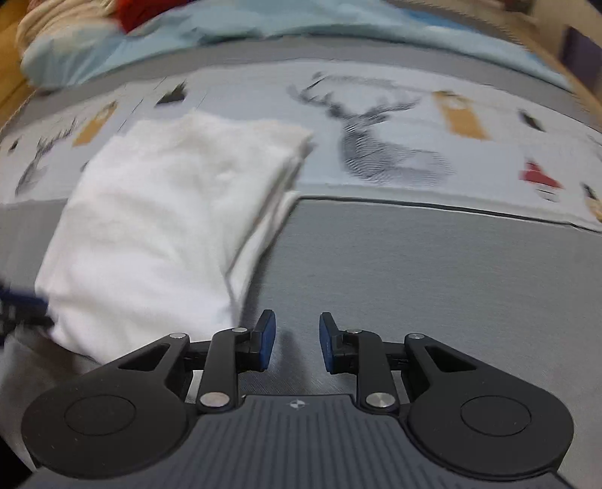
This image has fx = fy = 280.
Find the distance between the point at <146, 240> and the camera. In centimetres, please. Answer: Close to 19.4 cm.
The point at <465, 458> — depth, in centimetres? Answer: Looks like 3.5 cm.
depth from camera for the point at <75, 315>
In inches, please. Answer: Around 6.5 in.
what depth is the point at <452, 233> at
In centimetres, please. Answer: Depth: 22.8 cm.
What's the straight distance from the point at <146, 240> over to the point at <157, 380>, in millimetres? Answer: Best guess: 160 mm.
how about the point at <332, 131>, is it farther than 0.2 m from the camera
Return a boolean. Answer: True
